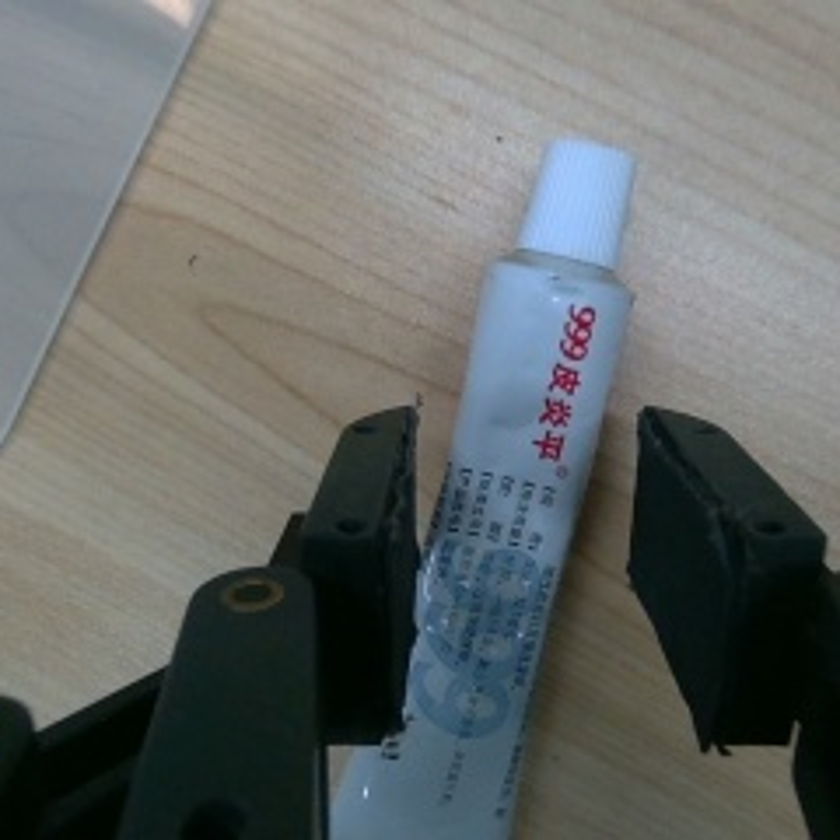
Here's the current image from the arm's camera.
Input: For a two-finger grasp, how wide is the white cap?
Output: The real width of the white cap is roughly 1.3 centimetres.
